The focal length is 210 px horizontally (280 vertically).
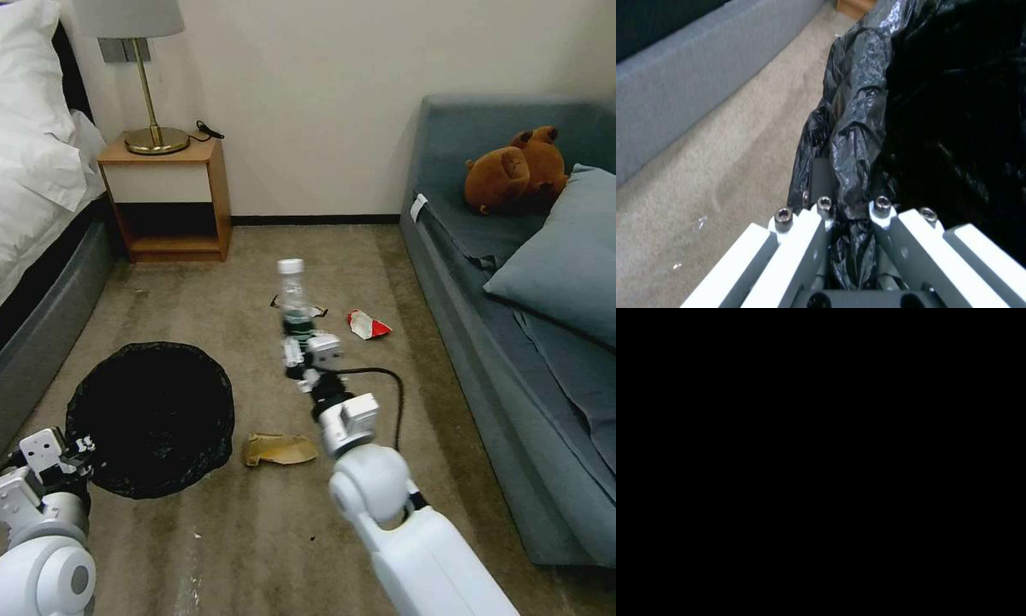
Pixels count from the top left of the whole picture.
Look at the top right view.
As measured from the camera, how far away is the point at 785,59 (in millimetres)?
779

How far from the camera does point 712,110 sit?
0.58 meters

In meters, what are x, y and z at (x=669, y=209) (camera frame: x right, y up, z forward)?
(-0.320, -0.089, 0.436)

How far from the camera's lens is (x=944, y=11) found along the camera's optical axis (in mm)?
155

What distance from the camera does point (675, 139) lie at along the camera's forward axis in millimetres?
507

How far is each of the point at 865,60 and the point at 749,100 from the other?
0.57 m

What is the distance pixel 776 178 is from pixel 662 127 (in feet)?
0.87

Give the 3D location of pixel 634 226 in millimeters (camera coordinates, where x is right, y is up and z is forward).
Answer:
(-368, -108, 406)

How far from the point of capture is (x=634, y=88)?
1.245ft

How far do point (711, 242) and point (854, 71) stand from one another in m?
0.42

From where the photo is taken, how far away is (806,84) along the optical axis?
0.74 metres

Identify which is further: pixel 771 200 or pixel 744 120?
pixel 744 120

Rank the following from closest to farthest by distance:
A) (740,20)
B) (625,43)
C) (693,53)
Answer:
(625,43), (693,53), (740,20)

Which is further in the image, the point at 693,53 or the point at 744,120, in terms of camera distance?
the point at 744,120

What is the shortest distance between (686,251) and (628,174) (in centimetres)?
18.1

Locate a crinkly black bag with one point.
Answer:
(859, 107)

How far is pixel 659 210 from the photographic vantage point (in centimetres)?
43.1

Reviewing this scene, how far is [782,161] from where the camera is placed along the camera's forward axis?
1.821 feet
